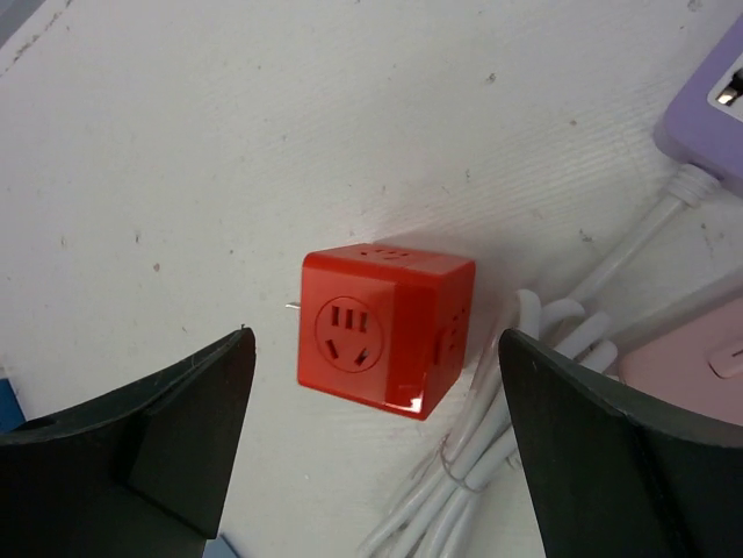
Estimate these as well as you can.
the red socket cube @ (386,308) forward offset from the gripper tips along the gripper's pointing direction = 0.8 inches.
